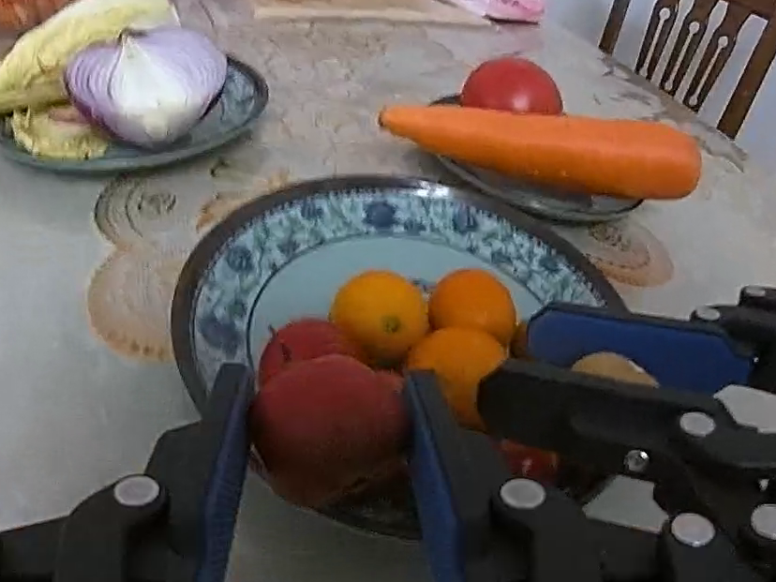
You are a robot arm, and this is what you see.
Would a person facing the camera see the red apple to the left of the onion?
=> yes
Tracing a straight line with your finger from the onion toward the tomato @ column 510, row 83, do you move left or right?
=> right
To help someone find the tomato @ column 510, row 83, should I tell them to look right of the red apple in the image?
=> yes
